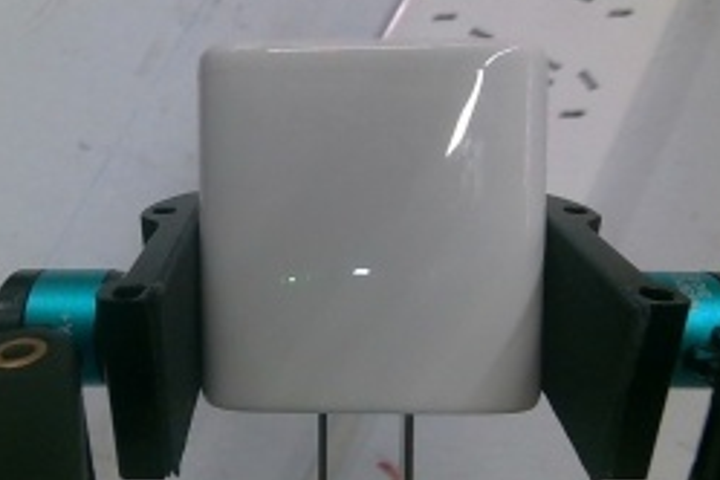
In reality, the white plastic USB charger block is 4.8 cm wide.
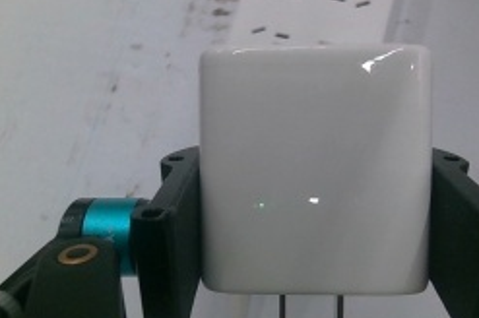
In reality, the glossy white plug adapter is 4.8 cm wide.
